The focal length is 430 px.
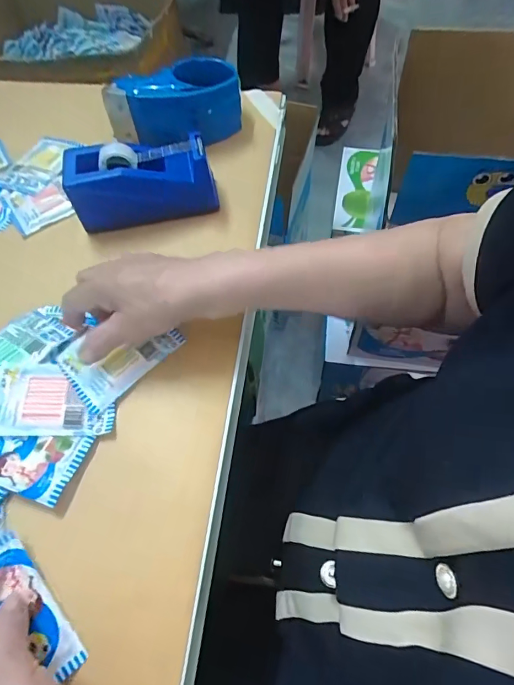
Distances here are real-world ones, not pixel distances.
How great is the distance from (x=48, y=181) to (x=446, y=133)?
1.819 ft

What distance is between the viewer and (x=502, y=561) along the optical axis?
20.7 cm

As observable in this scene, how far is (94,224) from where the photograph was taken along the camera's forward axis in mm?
466

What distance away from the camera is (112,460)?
357 mm

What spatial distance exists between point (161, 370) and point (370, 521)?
8.40 inches

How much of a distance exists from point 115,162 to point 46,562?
360 millimetres

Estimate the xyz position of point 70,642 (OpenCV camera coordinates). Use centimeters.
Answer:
(-12.7, 20.5, 29.5)

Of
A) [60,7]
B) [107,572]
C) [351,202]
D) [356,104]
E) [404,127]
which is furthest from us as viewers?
[356,104]

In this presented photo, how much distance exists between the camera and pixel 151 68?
955 mm

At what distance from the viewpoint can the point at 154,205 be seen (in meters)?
0.465

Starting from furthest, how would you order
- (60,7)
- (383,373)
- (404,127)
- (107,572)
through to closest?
(60,7)
(383,373)
(404,127)
(107,572)

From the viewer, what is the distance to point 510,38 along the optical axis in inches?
20.26

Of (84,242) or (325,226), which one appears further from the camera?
(325,226)

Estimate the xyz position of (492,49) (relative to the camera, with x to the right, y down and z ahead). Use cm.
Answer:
(28.5, -35.5, 52.3)

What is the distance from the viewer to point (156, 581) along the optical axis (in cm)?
32.2

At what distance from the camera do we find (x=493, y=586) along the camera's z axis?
20.6 centimetres

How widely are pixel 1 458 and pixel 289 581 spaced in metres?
0.269

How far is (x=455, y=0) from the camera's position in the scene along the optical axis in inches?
70.62

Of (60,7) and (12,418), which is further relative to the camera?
(60,7)

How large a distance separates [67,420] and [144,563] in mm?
130

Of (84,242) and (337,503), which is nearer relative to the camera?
(337,503)

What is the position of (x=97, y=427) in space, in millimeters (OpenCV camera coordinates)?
(-135, 71, 364)

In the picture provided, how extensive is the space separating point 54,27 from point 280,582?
1535 millimetres
